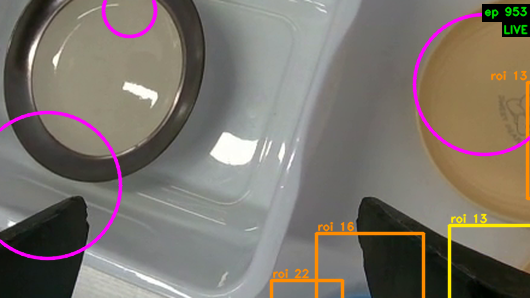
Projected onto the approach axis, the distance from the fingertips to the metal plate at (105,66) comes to 11.6in.
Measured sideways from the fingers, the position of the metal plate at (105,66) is 5.2in to the left.
